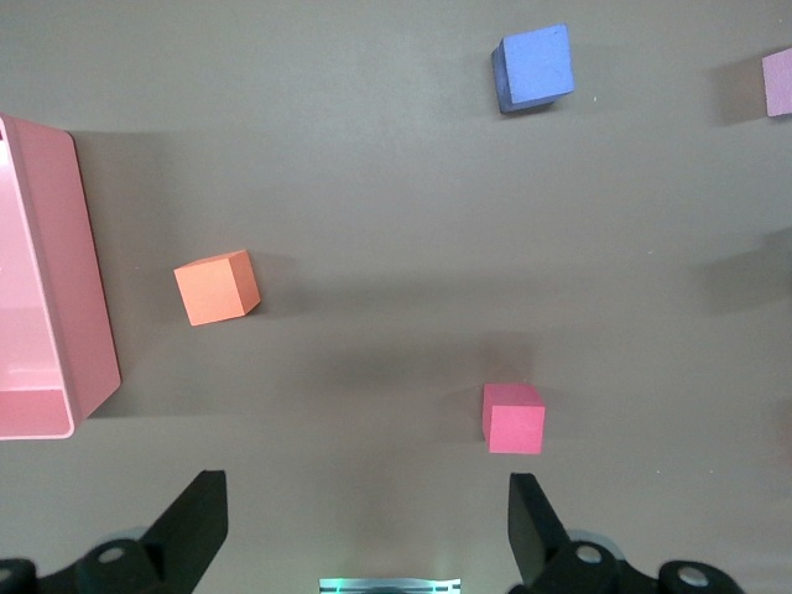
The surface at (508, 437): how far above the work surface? Its height is 6.0 centimeters.
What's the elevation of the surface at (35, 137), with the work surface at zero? Its height is 6.6 centimeters.
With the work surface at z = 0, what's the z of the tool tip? I'd estimate 40.0 centimeters.
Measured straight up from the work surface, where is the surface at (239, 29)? It's 0.0 centimeters up.
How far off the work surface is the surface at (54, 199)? It's 5.8 centimeters up.
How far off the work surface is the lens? It's 54.2 centimeters up.
